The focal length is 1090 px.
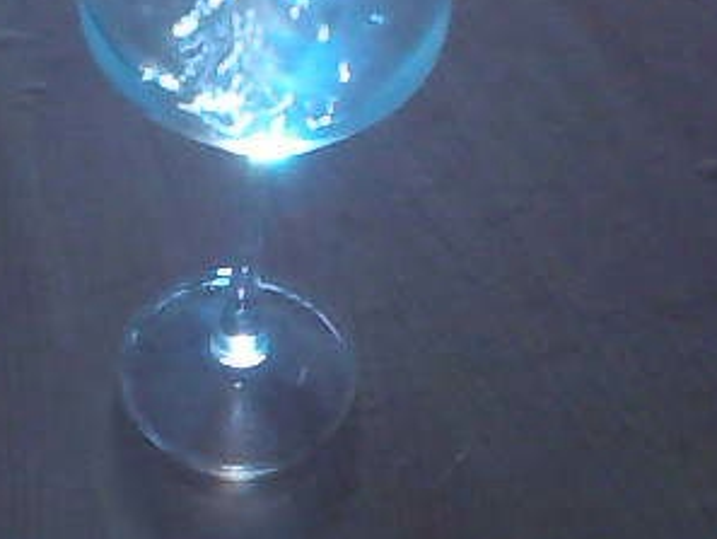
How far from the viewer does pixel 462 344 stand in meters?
0.355

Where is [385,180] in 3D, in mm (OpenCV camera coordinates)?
(9, -32, 396)

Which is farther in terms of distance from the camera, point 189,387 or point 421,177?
point 421,177

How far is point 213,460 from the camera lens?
318mm

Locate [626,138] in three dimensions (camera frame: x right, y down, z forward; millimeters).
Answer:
(99, -49, 420)

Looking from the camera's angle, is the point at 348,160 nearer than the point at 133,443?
No

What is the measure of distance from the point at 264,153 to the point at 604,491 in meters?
0.169

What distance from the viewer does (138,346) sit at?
1.113 feet

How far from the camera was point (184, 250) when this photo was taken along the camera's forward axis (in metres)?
0.366

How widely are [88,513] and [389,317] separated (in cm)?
11.5

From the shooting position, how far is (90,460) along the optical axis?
1.033 ft

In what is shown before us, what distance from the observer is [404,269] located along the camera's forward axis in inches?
14.61

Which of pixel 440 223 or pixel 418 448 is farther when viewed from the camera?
pixel 440 223

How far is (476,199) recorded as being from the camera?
394mm

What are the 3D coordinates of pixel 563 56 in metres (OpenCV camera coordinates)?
(0.081, -0.085, 0.446)

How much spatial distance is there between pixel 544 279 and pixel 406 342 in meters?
0.055

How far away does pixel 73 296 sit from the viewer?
34.9 cm

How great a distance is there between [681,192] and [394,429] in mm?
148

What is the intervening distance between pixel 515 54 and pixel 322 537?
0.729ft

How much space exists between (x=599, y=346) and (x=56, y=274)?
178mm

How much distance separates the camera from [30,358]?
1.094ft
